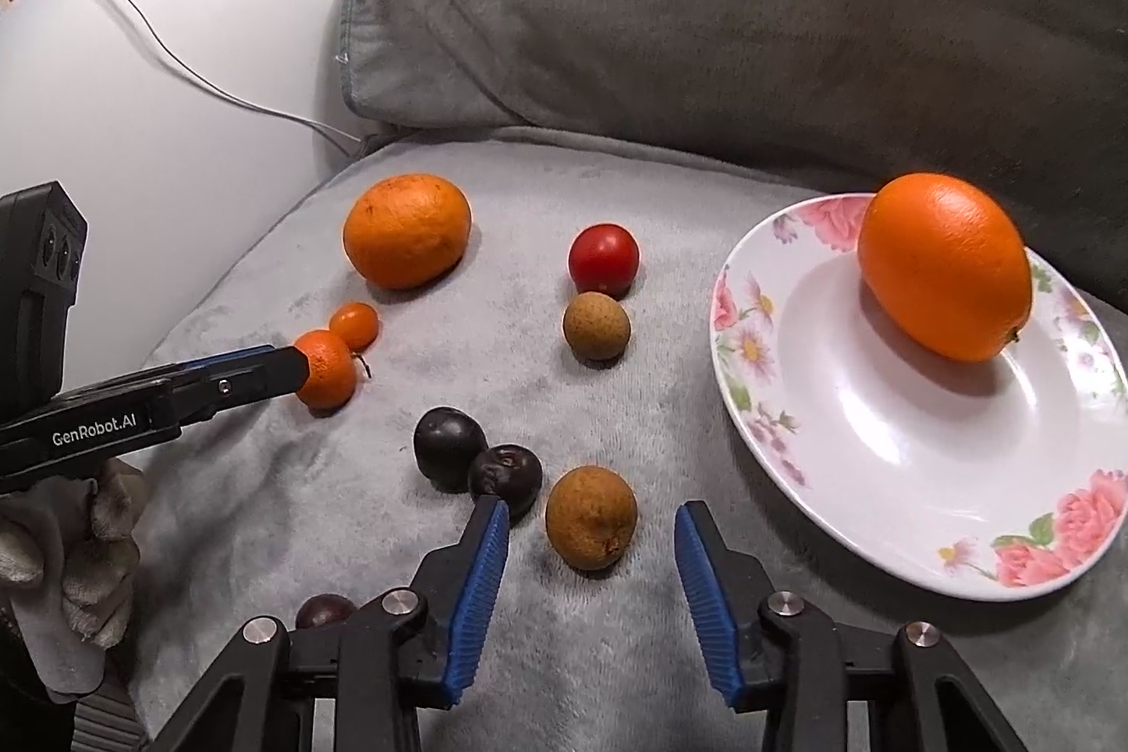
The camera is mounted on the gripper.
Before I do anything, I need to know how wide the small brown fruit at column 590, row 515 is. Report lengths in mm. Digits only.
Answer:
26
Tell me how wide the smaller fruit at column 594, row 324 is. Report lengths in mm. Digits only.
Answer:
26
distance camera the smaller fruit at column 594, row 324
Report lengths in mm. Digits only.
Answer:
178
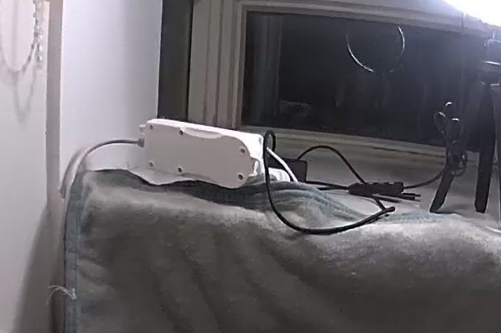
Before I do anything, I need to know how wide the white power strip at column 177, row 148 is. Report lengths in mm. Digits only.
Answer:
54
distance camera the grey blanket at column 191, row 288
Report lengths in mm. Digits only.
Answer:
477
